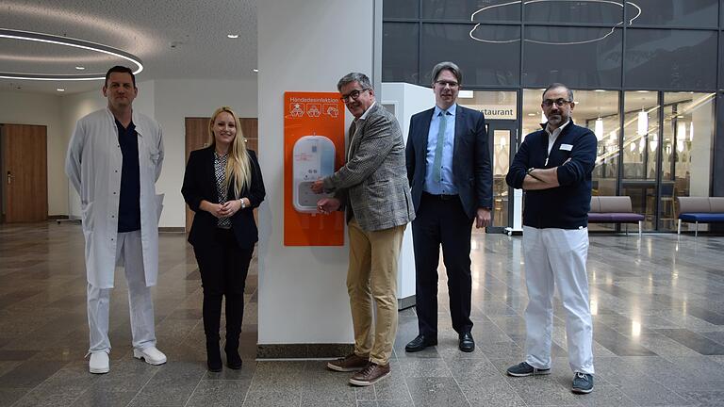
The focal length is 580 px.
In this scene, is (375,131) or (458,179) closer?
(375,131)

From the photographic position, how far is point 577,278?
319 centimetres

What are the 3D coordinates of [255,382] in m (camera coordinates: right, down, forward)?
(-0.61, 1.04, 3.34)

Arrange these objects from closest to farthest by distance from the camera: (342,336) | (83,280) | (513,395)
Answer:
(513,395), (342,336), (83,280)

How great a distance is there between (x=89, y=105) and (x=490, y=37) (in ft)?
32.5

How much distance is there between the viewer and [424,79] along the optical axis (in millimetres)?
12242

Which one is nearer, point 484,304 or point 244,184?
point 244,184

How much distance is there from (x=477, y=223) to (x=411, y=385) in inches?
44.7

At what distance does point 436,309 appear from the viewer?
404cm

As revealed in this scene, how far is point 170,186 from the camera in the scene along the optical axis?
39.9ft

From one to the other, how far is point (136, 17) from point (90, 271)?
5.43 m

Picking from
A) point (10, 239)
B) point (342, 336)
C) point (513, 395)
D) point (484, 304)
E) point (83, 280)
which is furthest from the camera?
point (10, 239)

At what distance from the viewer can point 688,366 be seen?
3.70 m

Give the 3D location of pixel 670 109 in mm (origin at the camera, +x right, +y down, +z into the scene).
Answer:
(6872, -2088, 12828)

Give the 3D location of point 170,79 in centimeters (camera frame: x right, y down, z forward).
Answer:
(-404, -261, 1212)

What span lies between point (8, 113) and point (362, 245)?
14.7 meters

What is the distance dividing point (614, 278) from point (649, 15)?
8110 millimetres

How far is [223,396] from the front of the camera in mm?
3131

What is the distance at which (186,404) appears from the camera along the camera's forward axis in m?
3.02

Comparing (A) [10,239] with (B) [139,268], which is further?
(A) [10,239]

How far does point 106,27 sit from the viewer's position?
8.43 metres

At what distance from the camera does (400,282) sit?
16.9ft

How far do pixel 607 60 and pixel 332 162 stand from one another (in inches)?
429
